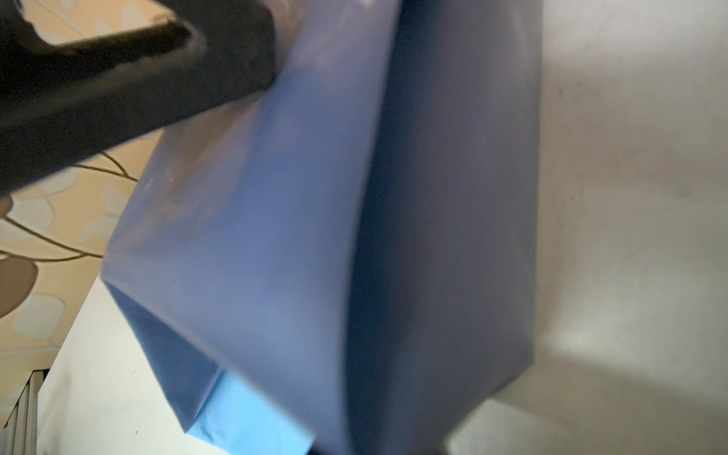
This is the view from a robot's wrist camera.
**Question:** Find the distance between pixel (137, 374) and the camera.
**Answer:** 22 centimetres

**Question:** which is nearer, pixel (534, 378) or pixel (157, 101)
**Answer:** Pixel (157, 101)

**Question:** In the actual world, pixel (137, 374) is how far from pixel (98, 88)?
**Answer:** 27 centimetres

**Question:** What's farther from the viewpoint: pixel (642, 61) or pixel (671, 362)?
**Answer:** Pixel (642, 61)

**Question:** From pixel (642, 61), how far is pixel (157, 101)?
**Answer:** 14 centimetres

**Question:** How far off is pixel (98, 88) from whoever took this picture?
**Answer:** 5 centimetres

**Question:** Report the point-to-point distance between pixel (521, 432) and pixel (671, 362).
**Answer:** 4 centimetres

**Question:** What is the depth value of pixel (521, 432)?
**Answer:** 7 centimetres

